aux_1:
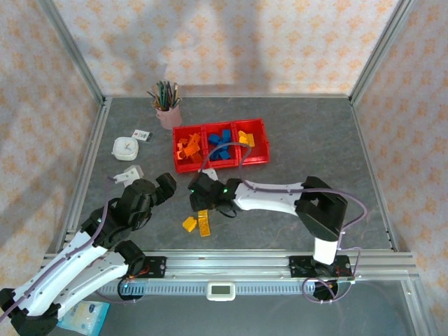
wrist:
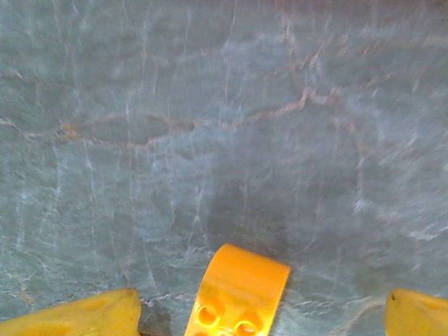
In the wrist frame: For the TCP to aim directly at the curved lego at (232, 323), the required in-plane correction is 0.012 m left and 0.031 m down.
